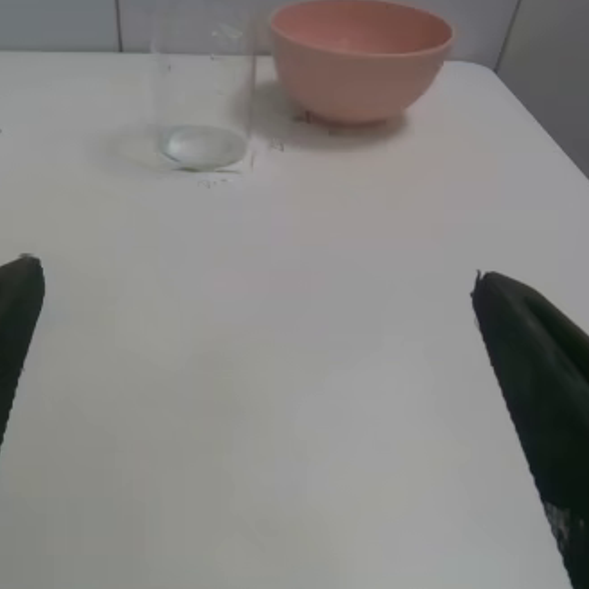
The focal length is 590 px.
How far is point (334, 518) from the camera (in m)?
0.233
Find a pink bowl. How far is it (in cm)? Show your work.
Location: (363, 88)
Edges: (275, 61), (444, 61)
Span in pixels = 444 - 275 = 169 px
Actual span ≈ 12.6 cm
Depth = focal length · actual span / span in pixels = 590 · 12.6 / 169 = 44.0 cm
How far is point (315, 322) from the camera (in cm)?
31.8
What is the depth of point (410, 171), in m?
0.439
